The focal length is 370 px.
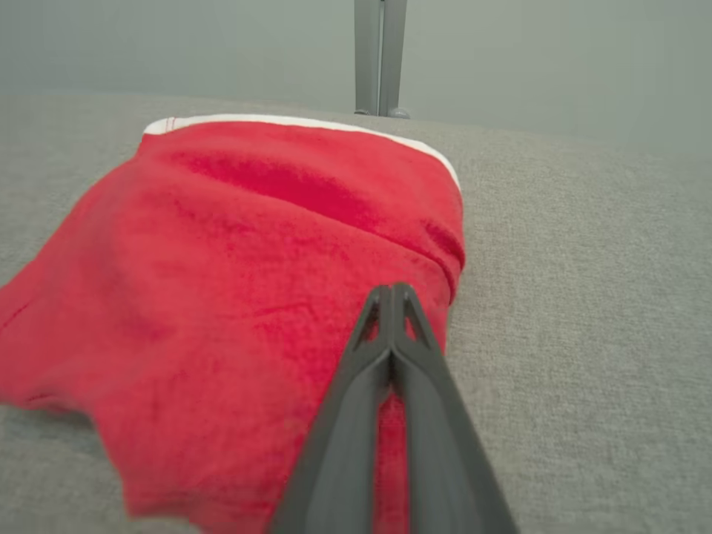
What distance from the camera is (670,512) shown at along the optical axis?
0.109 meters

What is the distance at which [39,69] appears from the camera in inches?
26.24

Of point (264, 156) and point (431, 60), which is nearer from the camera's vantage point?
point (264, 156)

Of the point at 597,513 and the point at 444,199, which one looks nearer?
the point at 597,513

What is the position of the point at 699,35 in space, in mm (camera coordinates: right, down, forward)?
(475, -323, 455)

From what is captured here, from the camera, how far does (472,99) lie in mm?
584

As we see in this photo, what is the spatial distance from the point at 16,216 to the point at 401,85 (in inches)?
21.23

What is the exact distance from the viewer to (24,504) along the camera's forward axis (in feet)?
0.367

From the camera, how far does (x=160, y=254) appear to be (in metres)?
0.116

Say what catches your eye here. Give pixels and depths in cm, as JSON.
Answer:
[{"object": "metal post", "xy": [379, 56], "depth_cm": 56.3}]

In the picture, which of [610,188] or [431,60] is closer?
[610,188]

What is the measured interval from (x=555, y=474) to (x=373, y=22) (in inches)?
23.46

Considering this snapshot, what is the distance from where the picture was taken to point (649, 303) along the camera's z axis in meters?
0.166

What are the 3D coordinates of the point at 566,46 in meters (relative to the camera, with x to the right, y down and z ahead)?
(0.305, -0.321, 0.503)

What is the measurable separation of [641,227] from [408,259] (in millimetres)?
180

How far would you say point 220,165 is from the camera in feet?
0.452

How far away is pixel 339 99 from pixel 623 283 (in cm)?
54.9

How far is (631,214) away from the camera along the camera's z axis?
0.708ft
